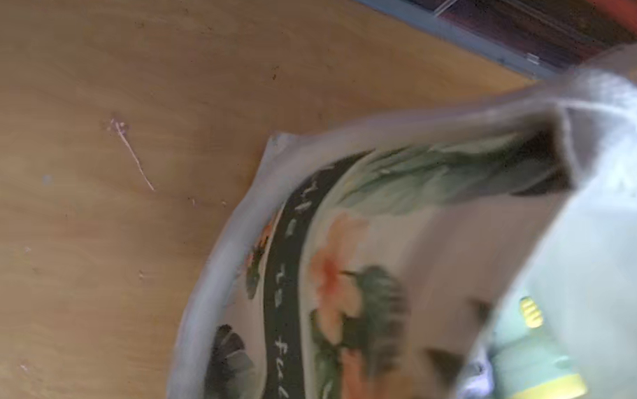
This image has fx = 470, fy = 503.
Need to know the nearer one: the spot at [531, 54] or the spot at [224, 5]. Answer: The spot at [224, 5].
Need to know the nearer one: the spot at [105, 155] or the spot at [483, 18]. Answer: The spot at [105, 155].
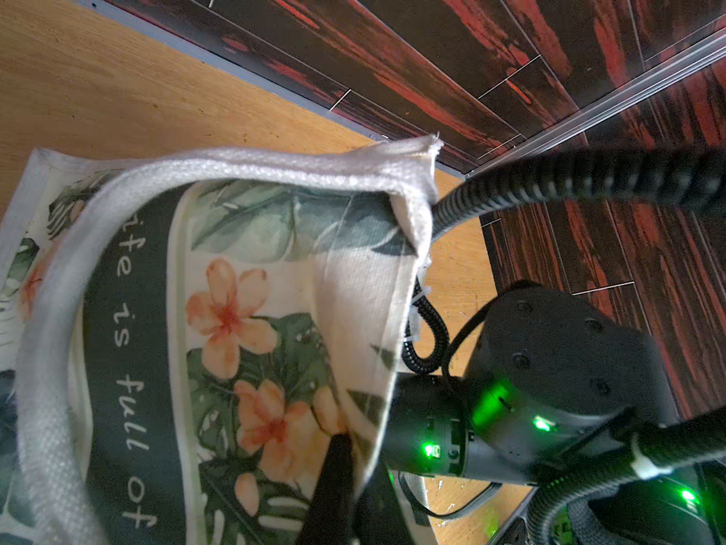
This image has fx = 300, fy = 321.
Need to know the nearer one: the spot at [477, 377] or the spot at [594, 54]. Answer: The spot at [477, 377].
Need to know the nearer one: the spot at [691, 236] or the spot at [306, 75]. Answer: The spot at [306, 75].
